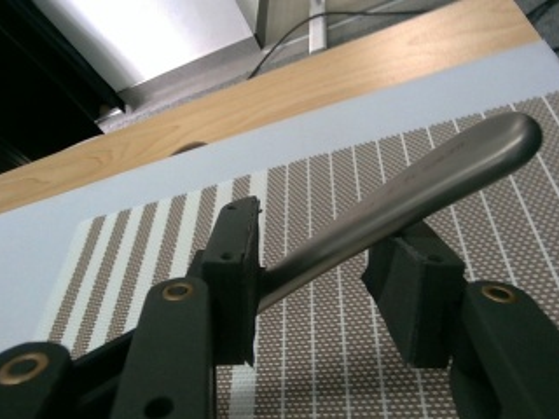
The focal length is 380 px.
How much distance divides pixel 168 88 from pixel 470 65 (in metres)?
1.827

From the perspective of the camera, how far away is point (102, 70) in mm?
1814

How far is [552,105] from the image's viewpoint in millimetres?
169

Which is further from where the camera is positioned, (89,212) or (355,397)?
(89,212)

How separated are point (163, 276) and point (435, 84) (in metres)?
0.183

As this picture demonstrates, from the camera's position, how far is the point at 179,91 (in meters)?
1.780

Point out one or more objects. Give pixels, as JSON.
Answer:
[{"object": "silver utensil handle", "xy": [420, 184]}]

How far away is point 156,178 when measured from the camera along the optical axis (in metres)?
0.266

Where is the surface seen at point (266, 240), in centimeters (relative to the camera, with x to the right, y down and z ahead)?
(-0.7, 1.5, 19.3)

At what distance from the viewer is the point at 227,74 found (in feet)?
5.461

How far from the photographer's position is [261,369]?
0.510ft

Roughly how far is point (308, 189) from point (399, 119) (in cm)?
6.2

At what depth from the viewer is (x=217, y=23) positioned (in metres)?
1.598

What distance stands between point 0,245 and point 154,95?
1.713 metres

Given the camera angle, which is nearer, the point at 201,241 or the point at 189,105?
the point at 201,241

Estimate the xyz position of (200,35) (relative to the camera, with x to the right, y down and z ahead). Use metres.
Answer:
(-0.346, -0.757, 1.648)

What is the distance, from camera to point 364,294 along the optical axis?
15.5cm

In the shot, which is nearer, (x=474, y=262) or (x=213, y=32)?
(x=474, y=262)
